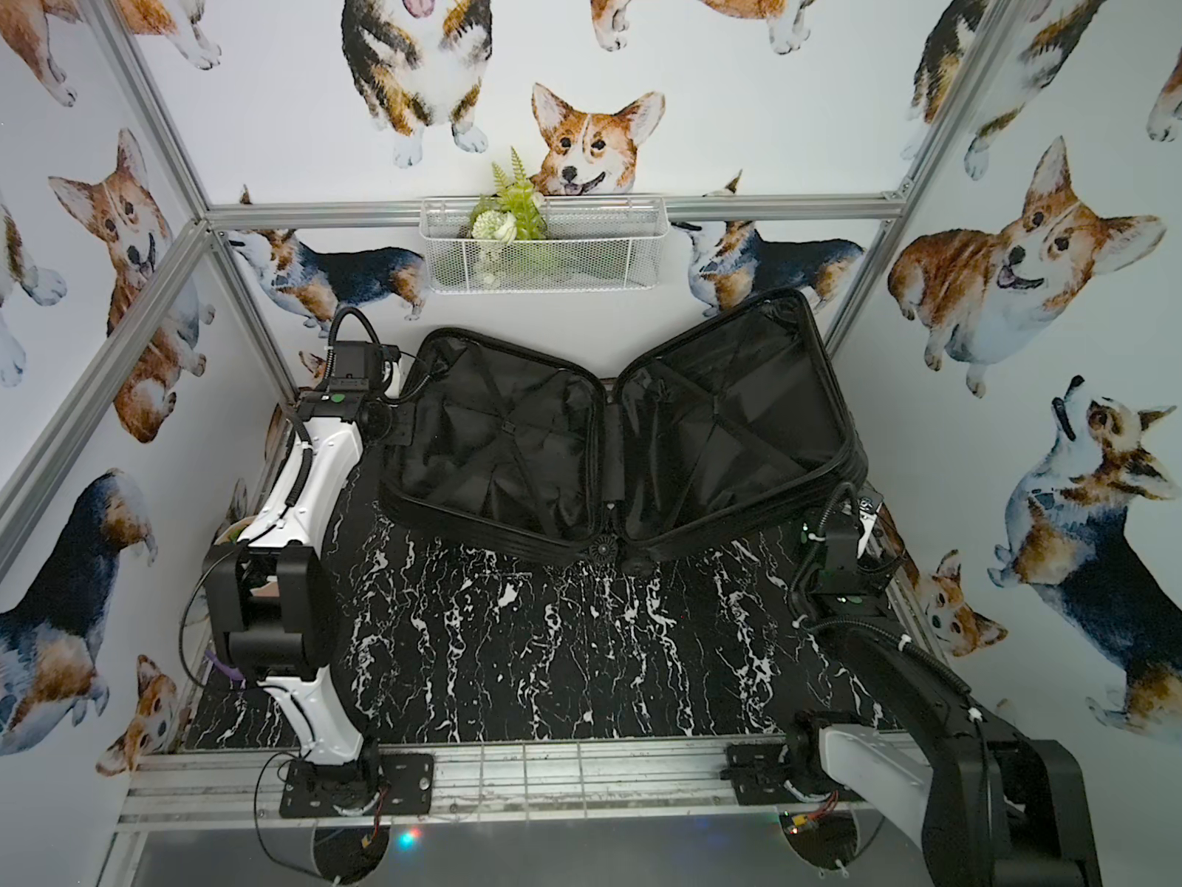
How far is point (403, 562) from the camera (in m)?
0.975
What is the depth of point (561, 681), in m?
0.843
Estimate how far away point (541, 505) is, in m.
1.015
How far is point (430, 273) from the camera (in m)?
0.926
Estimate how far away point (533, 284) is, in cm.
92.5
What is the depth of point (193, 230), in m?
0.909
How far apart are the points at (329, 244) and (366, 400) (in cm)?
51.1
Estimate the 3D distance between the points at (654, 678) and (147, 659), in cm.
74.4
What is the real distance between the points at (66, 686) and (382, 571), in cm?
43.1
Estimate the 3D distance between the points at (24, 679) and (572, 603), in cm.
69.6
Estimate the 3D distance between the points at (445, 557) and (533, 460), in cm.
24.6
